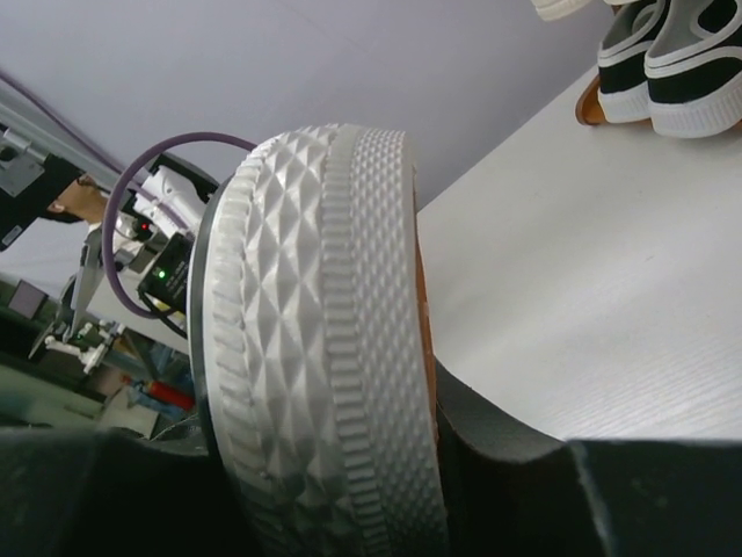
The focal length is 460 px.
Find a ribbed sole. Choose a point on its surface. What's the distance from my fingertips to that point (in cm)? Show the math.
Where the fingertips would meet: pixel (359, 344), depth ≈ 14.9 cm
Ribbed sole: pixel (622, 107), depth ≈ 46.6 cm
Forward = object depth - fingertip depth = 46.6 - 14.9 = 31.7 cm
Right of the fingertips ≈ 26.4 cm
Down from the fingertips ≈ -20.1 cm
Straight-line distance = √(forward² + right² + down²) = √(31.7² + 26.4² + (-20.1)²) = 45.9 cm
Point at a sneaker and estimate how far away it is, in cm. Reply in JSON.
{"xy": [693, 58], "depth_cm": 36.7}
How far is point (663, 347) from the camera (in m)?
0.367
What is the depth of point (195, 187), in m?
0.586
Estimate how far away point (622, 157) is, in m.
0.508
